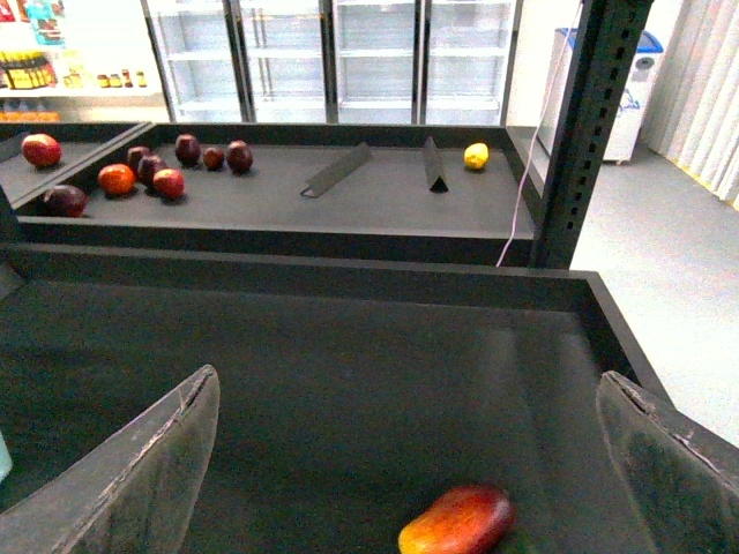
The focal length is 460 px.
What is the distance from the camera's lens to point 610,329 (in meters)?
0.664

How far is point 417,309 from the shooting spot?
796 mm

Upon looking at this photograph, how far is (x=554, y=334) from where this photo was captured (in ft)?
2.439

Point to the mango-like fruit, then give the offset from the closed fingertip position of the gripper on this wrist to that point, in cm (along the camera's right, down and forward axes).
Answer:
(456, 523), offset (7.5, 20.9, 33.8)

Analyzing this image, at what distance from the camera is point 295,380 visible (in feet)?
2.163

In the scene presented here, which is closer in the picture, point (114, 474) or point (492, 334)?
point (114, 474)

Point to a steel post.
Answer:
(589, 128)

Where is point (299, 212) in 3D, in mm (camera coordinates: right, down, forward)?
(-169, -168, 1111)

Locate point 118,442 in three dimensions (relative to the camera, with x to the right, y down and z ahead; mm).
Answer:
(-39, 25, 72)

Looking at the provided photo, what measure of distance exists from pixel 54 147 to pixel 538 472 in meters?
1.557

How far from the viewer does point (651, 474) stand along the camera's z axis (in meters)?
0.082

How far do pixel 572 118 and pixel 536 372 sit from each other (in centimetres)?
38.1

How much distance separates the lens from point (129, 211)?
1108 millimetres

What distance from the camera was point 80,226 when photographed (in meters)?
0.933

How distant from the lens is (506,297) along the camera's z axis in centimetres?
78.9

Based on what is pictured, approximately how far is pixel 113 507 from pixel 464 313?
29.49 inches

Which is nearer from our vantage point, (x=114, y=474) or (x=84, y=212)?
(x=114, y=474)

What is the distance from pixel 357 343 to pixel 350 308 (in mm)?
91

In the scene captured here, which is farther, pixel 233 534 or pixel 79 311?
pixel 79 311
